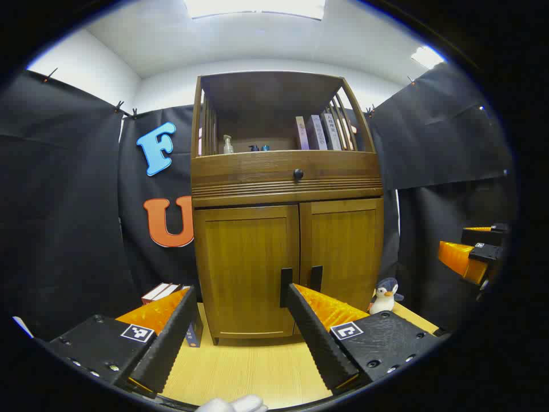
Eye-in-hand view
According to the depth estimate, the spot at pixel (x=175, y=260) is 81 centimeters from the camera.
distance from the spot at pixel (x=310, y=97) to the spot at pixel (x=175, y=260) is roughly 111 centimeters
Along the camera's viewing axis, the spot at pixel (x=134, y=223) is 76 centimeters out.
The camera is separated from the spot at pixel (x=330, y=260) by 46 centimeters.
